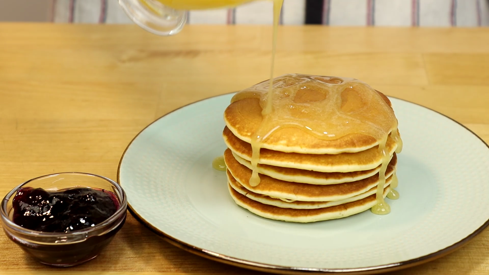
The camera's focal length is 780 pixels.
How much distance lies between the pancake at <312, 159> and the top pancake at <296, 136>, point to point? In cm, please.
around 1.9 cm

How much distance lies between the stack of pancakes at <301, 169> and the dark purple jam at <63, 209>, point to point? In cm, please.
around 16.0 cm

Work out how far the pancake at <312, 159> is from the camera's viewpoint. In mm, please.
around 523 mm

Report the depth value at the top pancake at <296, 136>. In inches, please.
around 20.7 in

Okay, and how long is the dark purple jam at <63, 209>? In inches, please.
around 2.6 in

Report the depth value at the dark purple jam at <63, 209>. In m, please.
around 0.488 m

